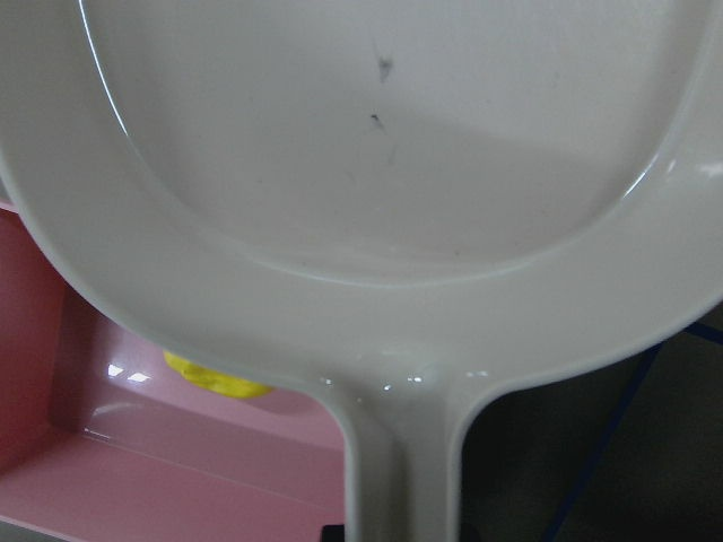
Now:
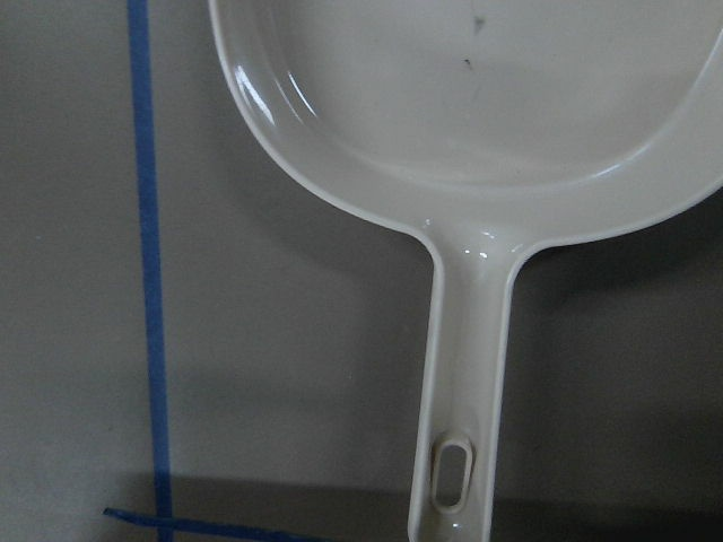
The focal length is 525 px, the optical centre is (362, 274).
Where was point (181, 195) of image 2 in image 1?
out of view
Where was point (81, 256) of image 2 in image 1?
out of view
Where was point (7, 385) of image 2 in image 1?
out of view
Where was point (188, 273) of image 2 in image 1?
out of view
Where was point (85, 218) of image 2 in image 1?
out of view
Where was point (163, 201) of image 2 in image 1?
out of view
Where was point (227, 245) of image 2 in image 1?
out of view
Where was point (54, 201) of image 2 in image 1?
out of view
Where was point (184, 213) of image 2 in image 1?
out of view
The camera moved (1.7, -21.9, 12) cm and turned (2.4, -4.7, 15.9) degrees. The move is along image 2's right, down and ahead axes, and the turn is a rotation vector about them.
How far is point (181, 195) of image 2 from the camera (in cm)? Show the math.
Match in image 1: out of view, so can't triangulate
Depth by eye ≈ 24.2 cm
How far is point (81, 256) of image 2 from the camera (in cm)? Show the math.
Match in image 1: out of view, so can't triangulate
Depth by eye ≈ 25.4 cm
